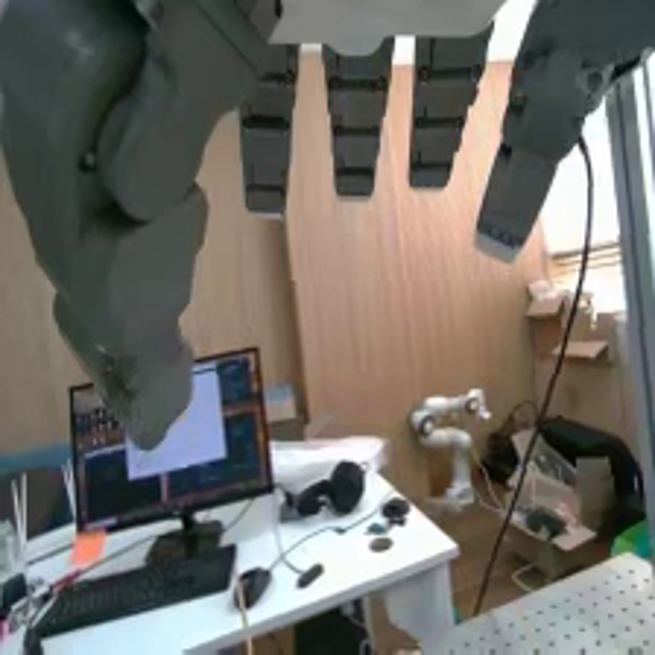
In the real scene, the spot at <592, 437> and the spot at <182, 530> are separated by 2.52 m, point to point.
The depth at the spot at <124, 481> is 1.12 m.
The range from the camera to the spot at <182, 530> is 1.20 m.
The camera sees the spot at <311, 191> at a depth of 2.82 m.
In camera coordinates, the spot at <568, 475> has a depth of 2.45 m.
Comparing how far the spot at <443, 606> and the spot at <10, 255> are from the camera, the farther is the spot at <10, 255>.
